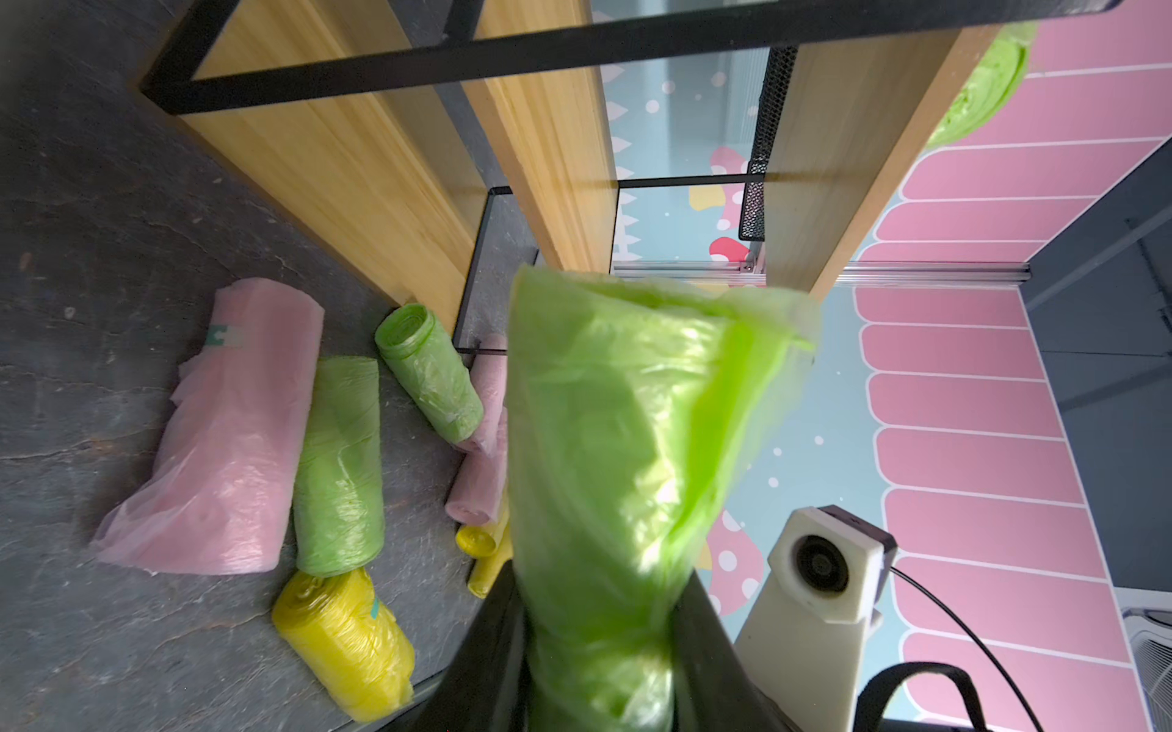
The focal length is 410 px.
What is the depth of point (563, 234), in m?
0.269
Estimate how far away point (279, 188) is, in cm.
25.2
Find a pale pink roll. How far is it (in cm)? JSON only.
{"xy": [473, 501], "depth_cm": 45.1}
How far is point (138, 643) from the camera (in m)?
0.198
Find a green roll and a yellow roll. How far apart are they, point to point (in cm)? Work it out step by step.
Green roll: pixel (339, 522), depth ~ 26.7 cm
Yellow roll: pixel (331, 618), depth ~ 26.2 cm
Gap across the image ~ 5.6 cm
Depth gap = 26.7 - 26.2 = 0.5 cm
Total distance = sqrt(gap across the image**2 + depth gap**2) = sqrt(5.6**2 + 0.5**2) = 5.6 cm
